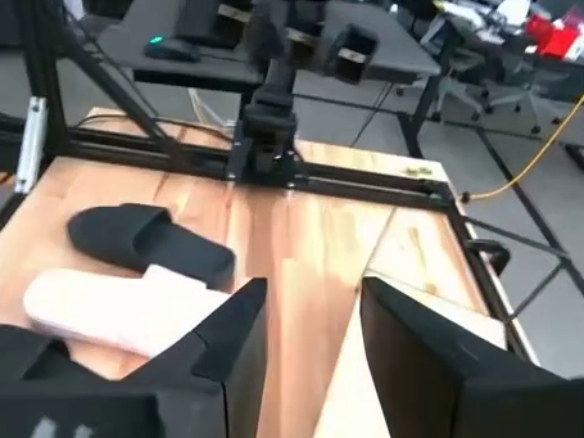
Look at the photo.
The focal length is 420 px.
1. Which is farther out, the slides seen at (150,242) or the spot at (313,27)? Format: JSON
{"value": "slides seen at (150,242)"}
2. how far away is the spot at (213,154) from the camera in this shot
Use centimeters. Format: JSON
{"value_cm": 78.4}
3. Is the spot at (209,189) farther from the camera than the spot at (170,28)? Format: JSON
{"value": false}
4. Which of these two is further from the camera: the spot at (3,207), the spot at (433,152)? Format: JSON
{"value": "spot at (433,152)"}
5. Quick one: depth of the spot at (4,337)? Use centimeters. Format: JSON
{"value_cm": 40.5}
6. Estimate, in the real 3D scene, the distance from the slides seen at (150,242) to the spot at (3,207). Use centimeters. Format: JSON
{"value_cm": 24.9}
7. What's the 3D distance the spot at (4,337) to the spot at (170,28)? Use centimeters. Format: JSON
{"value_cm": 87.8}
